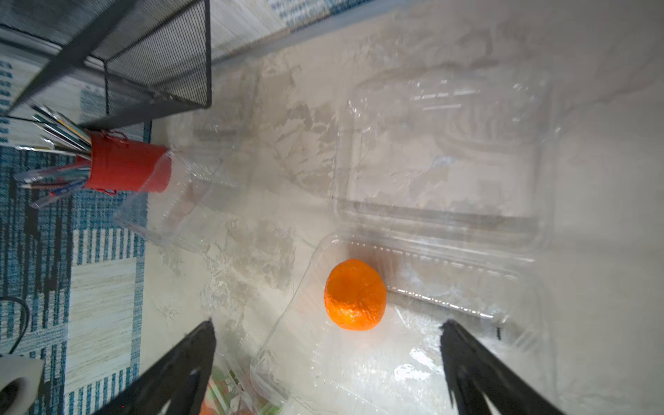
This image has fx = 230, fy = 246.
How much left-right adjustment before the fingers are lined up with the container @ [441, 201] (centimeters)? 10.0 right
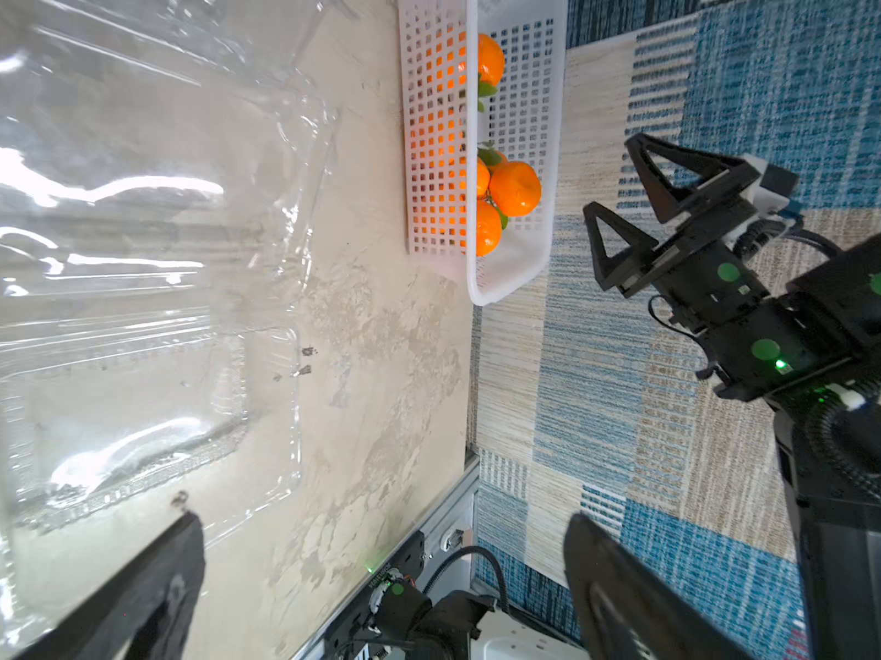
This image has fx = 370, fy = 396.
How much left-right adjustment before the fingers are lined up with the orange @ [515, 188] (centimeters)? 15.6 right
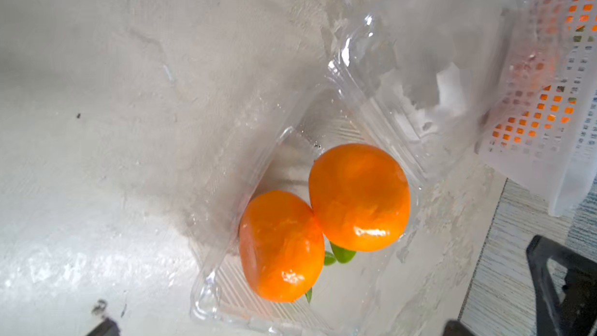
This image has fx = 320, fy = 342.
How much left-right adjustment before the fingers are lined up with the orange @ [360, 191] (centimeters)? 4.4 right
